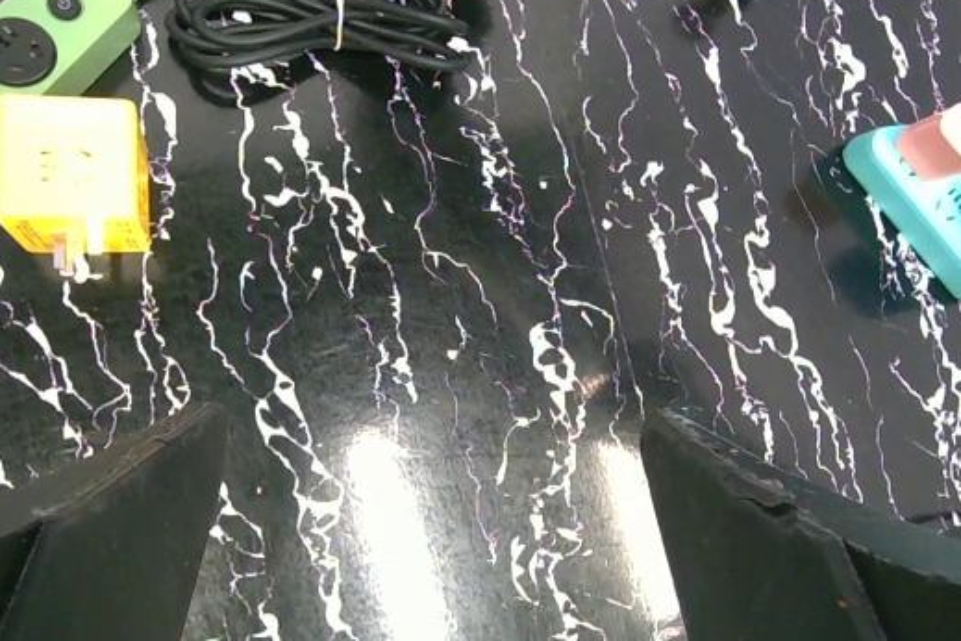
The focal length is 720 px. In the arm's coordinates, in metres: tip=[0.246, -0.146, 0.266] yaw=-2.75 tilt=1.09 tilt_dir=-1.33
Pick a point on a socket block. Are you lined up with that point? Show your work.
Socket block: pixel (65, 25)
Going straight down, the gripper lands at: (308, 463)
Offset right in the picture: about -0.138 m
Offset up in the picture: about 0.216 m
Picture right, in the arm's axes = (cos(yaw), sin(yaw)) = (cos(-2.75), sin(-2.75)) = (-0.924, -0.382)
Picture up, in the arm's axes = (-sin(yaw), cos(yaw)) = (0.382, -0.924)
Move = offset right * picture right + offset up * picture up = -0.138 * (-0.924, -0.382) + 0.216 * (0.382, -0.924) = (0.210, -0.147) m
New position = tip + move = (0.246, -0.146) + (0.210, -0.147) = (0.456, -0.293) m
Distance to move = sqrt(0.210^2 + (-0.147)^2) = 0.256 m
Lined up (within 0.02 m)? 0.256 >= 0.02, so no
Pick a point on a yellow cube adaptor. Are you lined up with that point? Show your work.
Yellow cube adaptor: pixel (69, 154)
Going straight down, the gripper lands at: (308, 463)
Offset right in the picture: about -0.122 m
Offset up in the picture: about 0.134 m
Picture right, in the arm's axes = (cos(yaw), sin(yaw)) = (cos(-2.75), sin(-2.75)) = (-0.924, -0.382)
Picture up, in the arm's axes = (-sin(yaw), cos(yaw)) = (0.382, -0.924)
Move = offset right * picture right + offset up * picture up = -0.122 * (-0.924, -0.382) + 0.134 * (0.382, -0.924) = (0.164, -0.077) m
New position = tip + move = (0.246, -0.146) + (0.164, -0.077) = (0.410, -0.223) m
Distance to move = sqrt(0.164^2 + (-0.077)^2) = 0.181 m
Lined up (within 0.02 m)? 0.181 >= 0.02, so no
